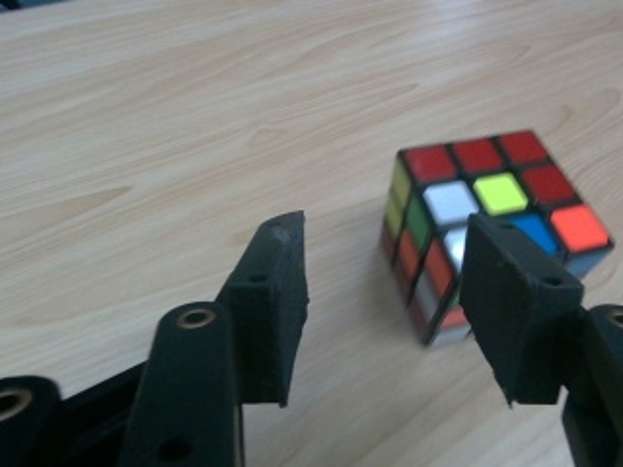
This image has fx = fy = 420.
**Need depth of the spot at (271,273) from the camera. Give it in centimetres. Roughly is fine.**
8 centimeters

**how far away is the spot at (604,107) from the camera in this shot
Give it in centimetres. Roughly is fine.**
25 centimeters

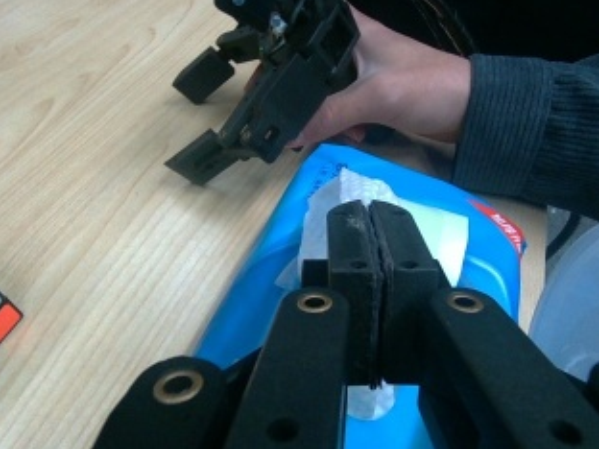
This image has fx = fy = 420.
**Need depth of the spot at (384,68) from the camera. Give it in centimetres. Roughly is fine.**
23 centimeters

**how far away is the spot at (503,365) from the camera in this shot
Give it in centimetres. Roughly is fine.**
6 centimeters

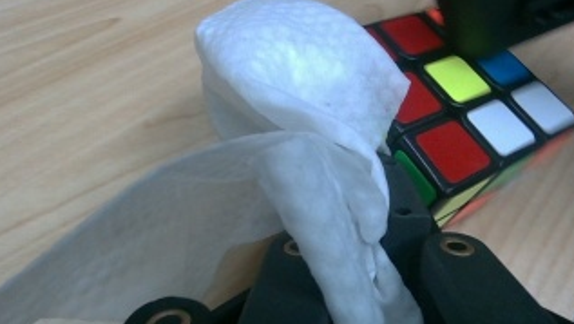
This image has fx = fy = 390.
**Need depth of the spot at (143,270) from the camera. Give it in centimetres. Roughly is fine.**
10 centimeters

**how far away is the spot at (549,250) from the camera in this shot
Give it in centimetres. Roughly is fine.**
14 centimeters

